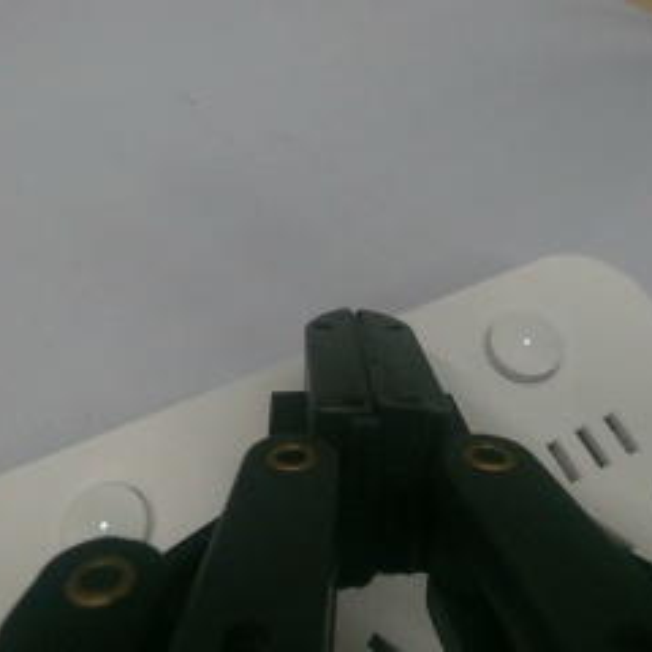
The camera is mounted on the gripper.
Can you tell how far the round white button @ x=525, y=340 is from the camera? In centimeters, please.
11.8

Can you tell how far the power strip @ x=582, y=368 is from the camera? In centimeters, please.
11.7

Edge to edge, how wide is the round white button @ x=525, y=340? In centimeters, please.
1.5

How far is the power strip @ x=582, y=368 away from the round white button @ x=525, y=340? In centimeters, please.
1.2

